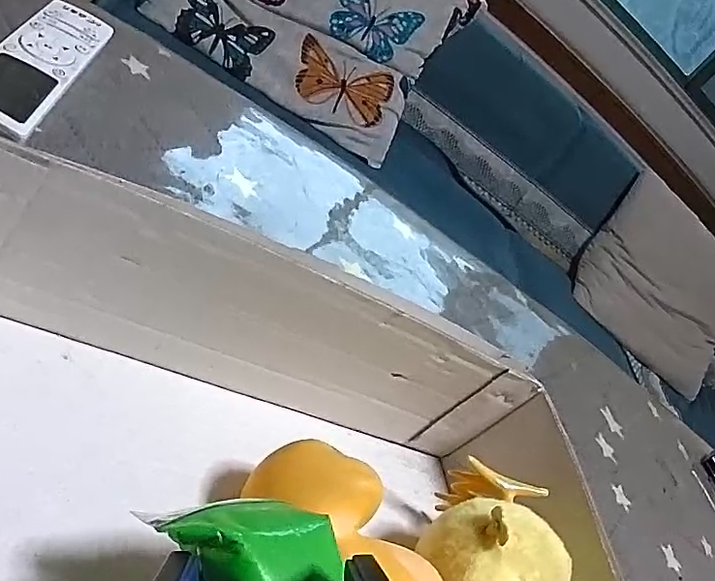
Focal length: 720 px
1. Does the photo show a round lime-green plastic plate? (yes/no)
No
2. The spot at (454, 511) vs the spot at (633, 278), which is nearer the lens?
The spot at (454, 511)
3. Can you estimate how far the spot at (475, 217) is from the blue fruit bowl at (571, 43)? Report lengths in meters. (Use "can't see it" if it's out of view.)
can't see it
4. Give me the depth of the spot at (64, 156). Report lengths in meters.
0.33 metres
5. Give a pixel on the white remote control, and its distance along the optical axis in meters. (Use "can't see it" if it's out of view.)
(31, 69), 0.33 metres
